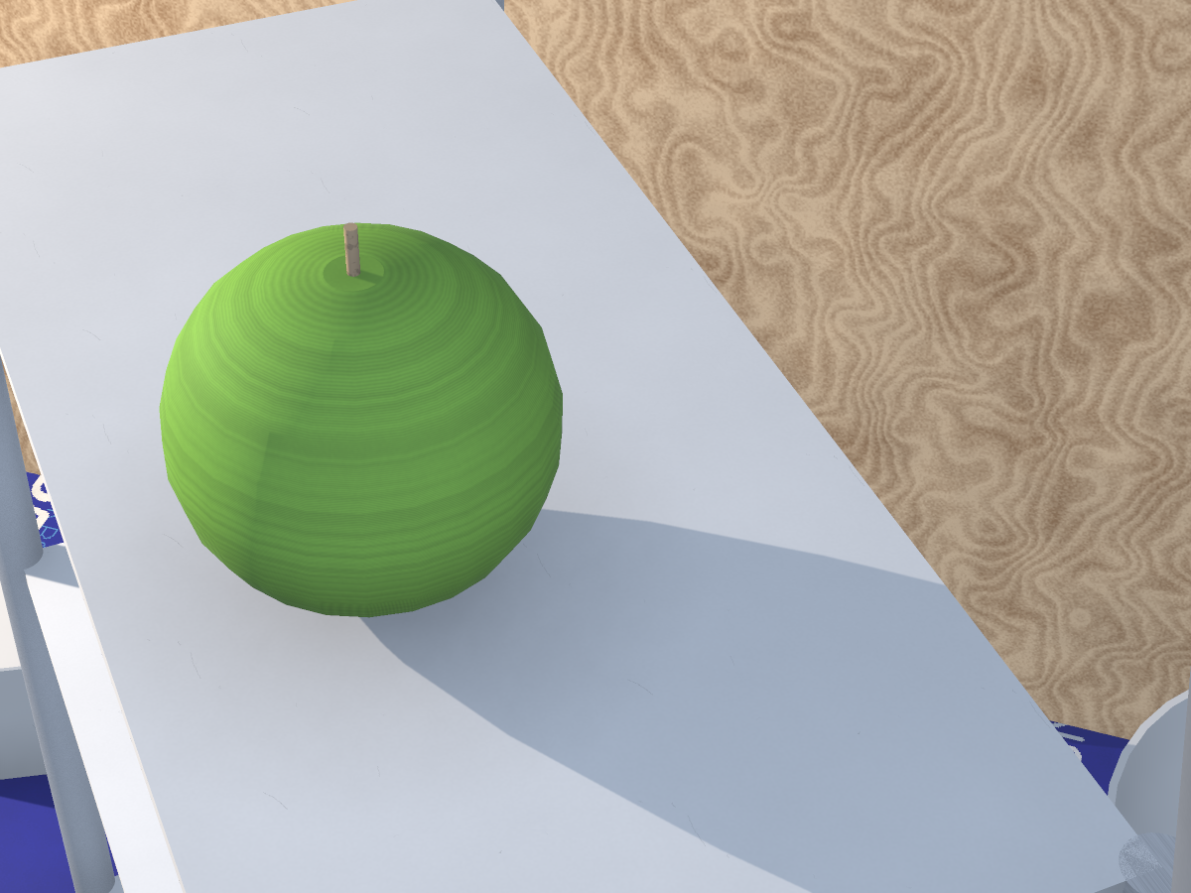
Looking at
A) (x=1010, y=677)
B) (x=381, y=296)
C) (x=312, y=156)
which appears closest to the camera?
(x=381, y=296)

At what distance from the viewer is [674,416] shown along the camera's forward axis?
45.5 centimetres

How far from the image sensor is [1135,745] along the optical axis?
2.560ft

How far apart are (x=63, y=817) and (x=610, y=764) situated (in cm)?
42.1

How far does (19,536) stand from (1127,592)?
78.0 centimetres

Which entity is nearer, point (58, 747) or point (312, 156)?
point (312, 156)

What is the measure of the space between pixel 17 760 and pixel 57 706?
0.419 feet

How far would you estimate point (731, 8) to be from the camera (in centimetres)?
106.8

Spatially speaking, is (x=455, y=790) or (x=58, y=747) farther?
(x=58, y=747)

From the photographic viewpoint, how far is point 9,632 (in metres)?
0.799

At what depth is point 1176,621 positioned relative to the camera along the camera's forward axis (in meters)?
1.246

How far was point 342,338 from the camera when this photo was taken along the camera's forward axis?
1.193 feet

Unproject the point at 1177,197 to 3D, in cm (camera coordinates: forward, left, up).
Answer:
(106.1, -30.0, 12.8)

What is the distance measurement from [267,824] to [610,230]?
0.194m

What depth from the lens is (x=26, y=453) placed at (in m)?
1.474

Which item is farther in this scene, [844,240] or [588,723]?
[844,240]

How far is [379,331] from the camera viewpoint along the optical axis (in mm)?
365

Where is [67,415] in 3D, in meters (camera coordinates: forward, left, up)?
(0.451, 0.116, 0.007)

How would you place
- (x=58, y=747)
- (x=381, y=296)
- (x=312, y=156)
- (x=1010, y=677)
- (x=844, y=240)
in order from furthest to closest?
1. (x=844, y=240)
2. (x=58, y=747)
3. (x=312, y=156)
4. (x=1010, y=677)
5. (x=381, y=296)

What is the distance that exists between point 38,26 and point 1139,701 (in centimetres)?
79.3

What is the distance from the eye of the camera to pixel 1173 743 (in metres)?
0.801

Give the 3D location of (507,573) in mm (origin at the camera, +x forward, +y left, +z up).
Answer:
(418, 18, -26)

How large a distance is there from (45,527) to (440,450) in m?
0.614
